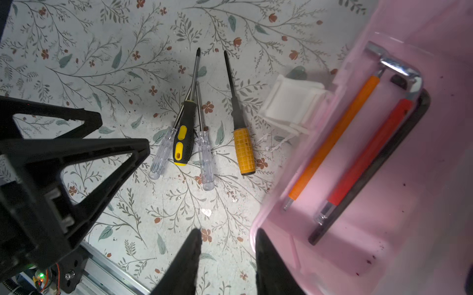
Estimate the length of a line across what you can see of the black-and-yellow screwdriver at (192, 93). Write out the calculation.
True size ≈ 15.8 cm
Edges: (180, 165), (200, 48)
Size in pixels = √((200 − 180)² + (165 − 48)²) = 119 px
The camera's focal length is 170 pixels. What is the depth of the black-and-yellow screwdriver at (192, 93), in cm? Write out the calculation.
Depth = focal length × true size ÷ size in pixels = 170 × 15.8 ÷ 119 = 22.6 cm
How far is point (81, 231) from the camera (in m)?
0.10
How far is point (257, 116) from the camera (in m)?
0.22
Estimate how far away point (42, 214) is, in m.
0.08
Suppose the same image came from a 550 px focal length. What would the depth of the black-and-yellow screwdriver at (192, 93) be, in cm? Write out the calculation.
Depth = focal length × true size ÷ size in pixels = 550 × 15.8 ÷ 119 = 73.0 cm
